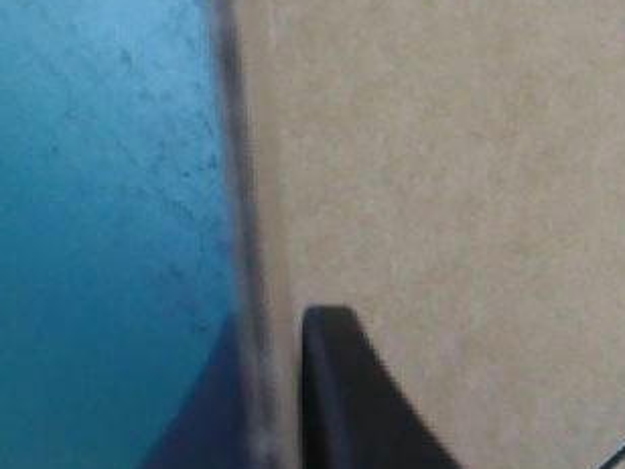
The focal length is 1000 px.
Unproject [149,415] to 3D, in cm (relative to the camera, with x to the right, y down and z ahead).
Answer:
(-5.4, 5.9, 34.0)

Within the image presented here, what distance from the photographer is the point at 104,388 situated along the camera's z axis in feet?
1.119

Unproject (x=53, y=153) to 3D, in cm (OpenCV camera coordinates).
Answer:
(-8.9, -2.8, 34.1)

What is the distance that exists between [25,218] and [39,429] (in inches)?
2.76

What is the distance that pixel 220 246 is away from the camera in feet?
1.115

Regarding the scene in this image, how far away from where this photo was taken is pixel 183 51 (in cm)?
34.0

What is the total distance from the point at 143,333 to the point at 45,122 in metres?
0.080

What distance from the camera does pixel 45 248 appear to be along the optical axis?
1.122ft

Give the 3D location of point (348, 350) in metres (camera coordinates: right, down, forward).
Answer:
(0.004, 0.012, 0.105)

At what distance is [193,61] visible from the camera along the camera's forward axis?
0.340m

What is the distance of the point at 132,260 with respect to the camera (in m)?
0.341

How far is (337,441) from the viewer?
0.292 feet

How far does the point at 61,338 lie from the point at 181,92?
92mm

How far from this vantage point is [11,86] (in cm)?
34.2

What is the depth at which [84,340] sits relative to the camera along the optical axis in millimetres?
341
